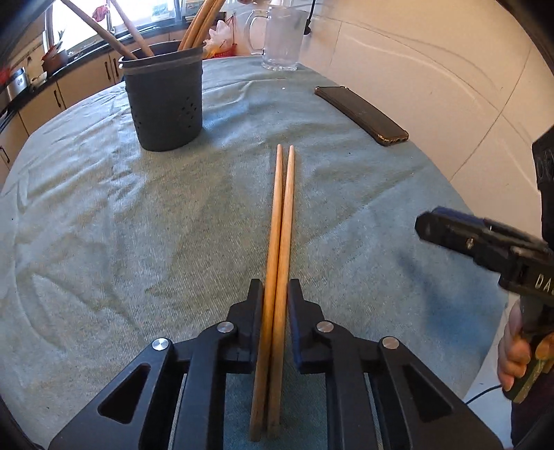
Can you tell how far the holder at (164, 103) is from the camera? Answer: 0.139 m.
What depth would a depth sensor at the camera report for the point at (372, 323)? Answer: 0.123 m.
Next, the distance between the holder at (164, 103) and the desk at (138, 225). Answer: 0.104 m.
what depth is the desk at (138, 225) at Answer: 0.136 m.
